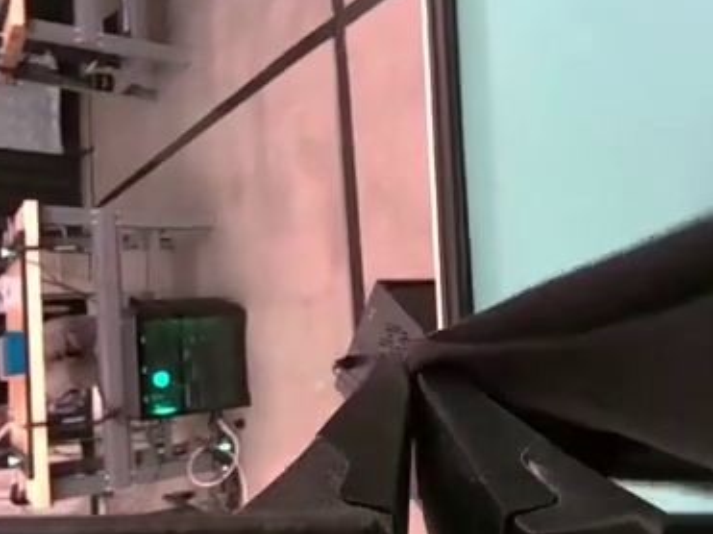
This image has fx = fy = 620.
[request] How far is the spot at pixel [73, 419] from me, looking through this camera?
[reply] The camera is separated from the spot at pixel [73, 419] by 2.826 metres.
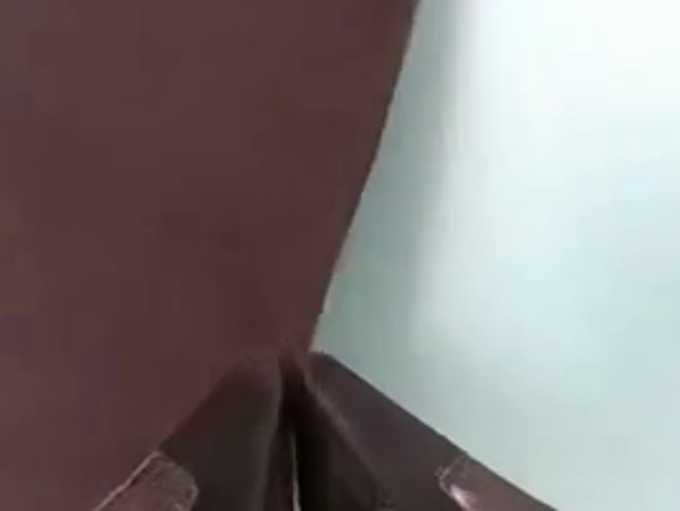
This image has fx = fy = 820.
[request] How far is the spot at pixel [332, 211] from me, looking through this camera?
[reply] The camera is separated from the spot at pixel [332, 211] by 0.165 metres.
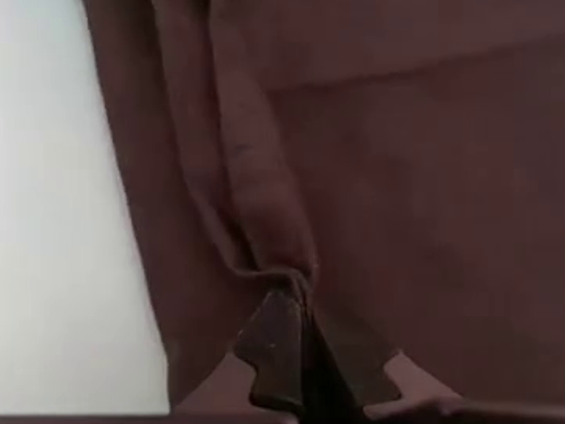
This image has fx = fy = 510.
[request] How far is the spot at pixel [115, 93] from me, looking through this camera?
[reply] The camera is separated from the spot at pixel [115, 93] by 0.152 metres.
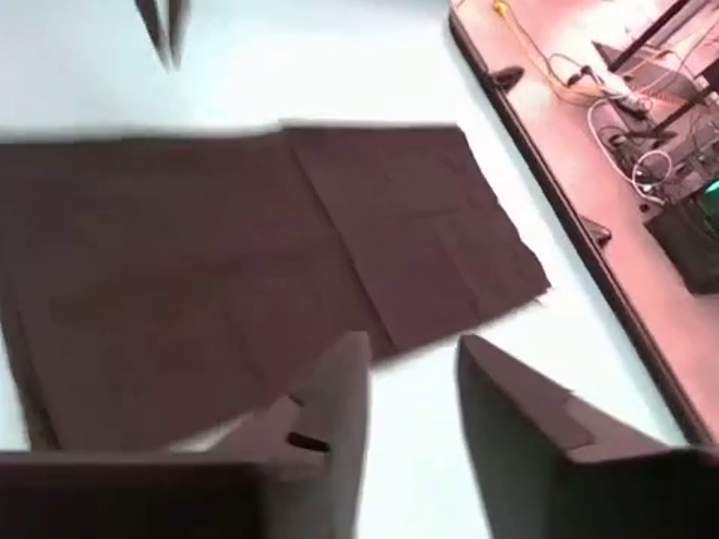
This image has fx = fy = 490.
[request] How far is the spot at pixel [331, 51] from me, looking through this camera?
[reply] The camera is separated from the spot at pixel [331, 51] by 0.532 metres.
